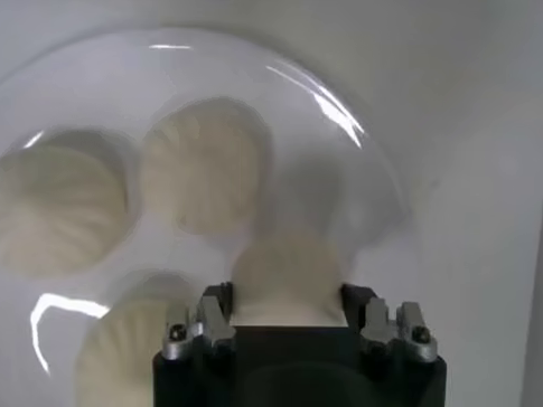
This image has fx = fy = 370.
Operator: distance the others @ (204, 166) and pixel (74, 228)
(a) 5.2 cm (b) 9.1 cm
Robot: b
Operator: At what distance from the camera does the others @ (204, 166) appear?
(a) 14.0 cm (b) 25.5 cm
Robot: b
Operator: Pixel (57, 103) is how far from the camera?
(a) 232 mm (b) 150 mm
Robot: a
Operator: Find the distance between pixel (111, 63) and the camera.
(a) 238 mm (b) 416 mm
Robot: a
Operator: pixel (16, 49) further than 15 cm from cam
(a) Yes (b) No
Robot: a
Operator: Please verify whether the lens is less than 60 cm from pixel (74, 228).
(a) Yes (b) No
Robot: a
